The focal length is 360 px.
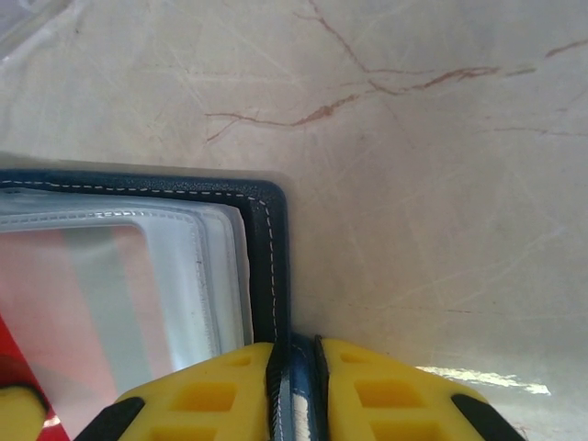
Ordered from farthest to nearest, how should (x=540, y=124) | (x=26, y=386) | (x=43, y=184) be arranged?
(x=26, y=386) > (x=43, y=184) > (x=540, y=124)

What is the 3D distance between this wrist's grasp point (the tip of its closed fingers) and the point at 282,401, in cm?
1.5

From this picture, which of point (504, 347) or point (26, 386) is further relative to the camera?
point (26, 386)

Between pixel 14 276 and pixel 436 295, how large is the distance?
0.11m

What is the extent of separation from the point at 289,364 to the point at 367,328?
2.2cm

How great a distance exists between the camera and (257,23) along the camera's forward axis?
0.06 m

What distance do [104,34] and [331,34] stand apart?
45mm

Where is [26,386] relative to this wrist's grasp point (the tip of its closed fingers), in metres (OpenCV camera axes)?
(-0.084, 0.017, 0.019)

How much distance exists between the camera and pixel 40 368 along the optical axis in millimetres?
109

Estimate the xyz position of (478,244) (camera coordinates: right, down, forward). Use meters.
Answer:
(0.037, 0.005, 0.070)

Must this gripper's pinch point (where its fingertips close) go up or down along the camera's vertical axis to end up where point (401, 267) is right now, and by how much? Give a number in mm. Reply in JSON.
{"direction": "up", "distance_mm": 25}

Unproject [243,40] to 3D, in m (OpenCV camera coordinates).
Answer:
(-0.008, -0.033, 0.065)

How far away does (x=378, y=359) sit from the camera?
0.249ft

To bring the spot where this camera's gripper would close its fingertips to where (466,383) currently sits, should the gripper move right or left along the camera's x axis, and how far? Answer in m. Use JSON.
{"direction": "right", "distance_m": 0.041}

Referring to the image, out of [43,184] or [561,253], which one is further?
[43,184]

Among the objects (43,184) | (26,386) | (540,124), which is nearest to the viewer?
(540,124)

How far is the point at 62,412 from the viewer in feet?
0.38

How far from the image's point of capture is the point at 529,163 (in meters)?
0.06

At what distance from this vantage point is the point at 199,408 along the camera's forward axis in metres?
0.07

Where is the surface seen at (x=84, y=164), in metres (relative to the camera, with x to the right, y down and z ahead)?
(-0.049, -0.014, 0.086)

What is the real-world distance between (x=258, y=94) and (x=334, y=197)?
25 millimetres

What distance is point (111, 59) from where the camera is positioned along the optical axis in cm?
7.3

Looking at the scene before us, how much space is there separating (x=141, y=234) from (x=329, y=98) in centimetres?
5.1

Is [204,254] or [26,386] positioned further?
[26,386]

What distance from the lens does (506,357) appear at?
0.262ft

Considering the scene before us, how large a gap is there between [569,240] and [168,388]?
0.259ft

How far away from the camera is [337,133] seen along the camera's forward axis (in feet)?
0.22
